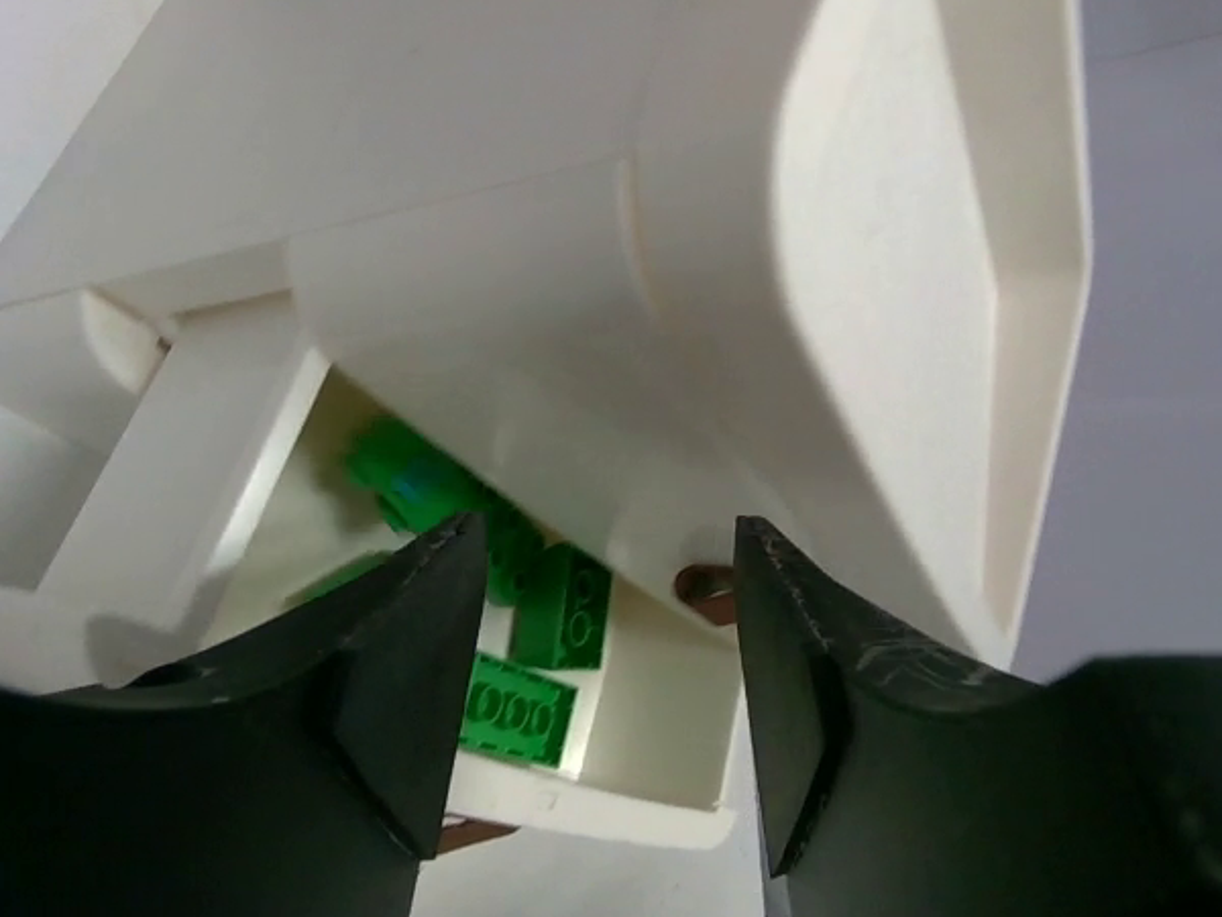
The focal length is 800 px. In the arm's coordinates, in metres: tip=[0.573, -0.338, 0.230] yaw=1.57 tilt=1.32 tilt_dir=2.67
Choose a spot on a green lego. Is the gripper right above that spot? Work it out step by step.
Green lego: pixel (559, 632)
Spot straight below the gripper: (60, 542)
Offset right in the picture ≈ 0.121 m
Offset up in the picture ≈ -0.030 m
Picture right, in the arm's axes = (cos(yaw), sin(yaw)) = (cos(1.57), sin(1.57)) = (0.001, 1.000)
Picture up, in the arm's axes = (-sin(yaw), cos(yaw)) = (-1.000, 0.001)
Move = offset right × picture right + offset up × picture up = 0.121 × (0.001, 1.000) + (-0.030) × (-1.000, 0.001) = (0.030, 0.121) m
New position = tip + move = (0.573, -0.338) + (0.030, 0.121) = (0.603, -0.217) m
Distance to move = √(0.030² + 0.121²) = 0.125 m
Lined up (within 0.02 m)? 0.125 ≥ 0.02, so no
